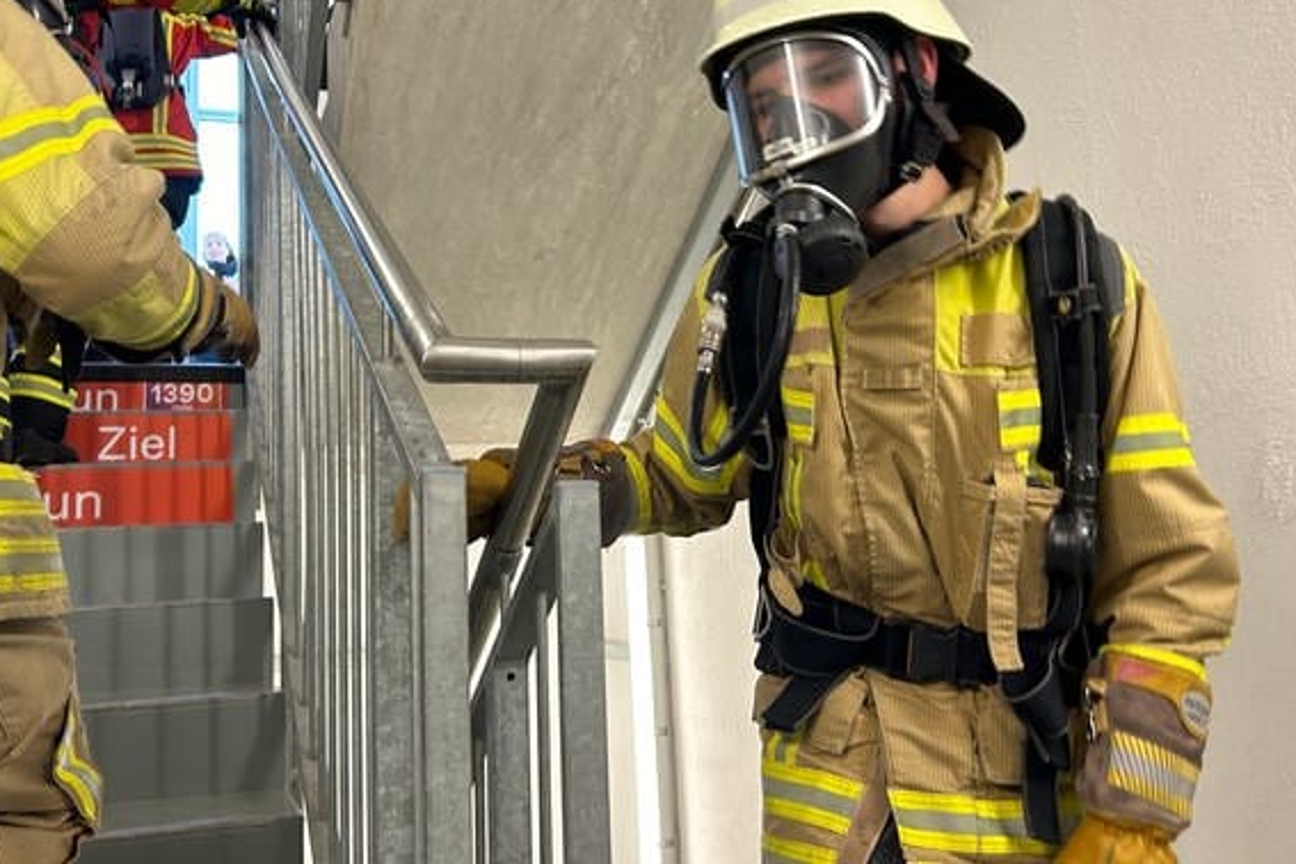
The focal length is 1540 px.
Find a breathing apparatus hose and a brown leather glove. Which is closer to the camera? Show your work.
Breathing apparatus hose: at (766, 360), depth ≈ 159.8 cm
Brown leather glove: at (568, 467), depth ≈ 177.2 cm
Comparison: 159.8 < 177.2
Closer to the camera: breathing apparatus hose
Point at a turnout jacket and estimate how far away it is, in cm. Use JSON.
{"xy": [952, 494], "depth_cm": 158.0}
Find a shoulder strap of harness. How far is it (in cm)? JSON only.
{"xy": [1075, 465], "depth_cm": 154.4}
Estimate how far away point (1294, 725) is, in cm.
192.4
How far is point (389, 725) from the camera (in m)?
1.45
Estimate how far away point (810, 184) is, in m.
1.58
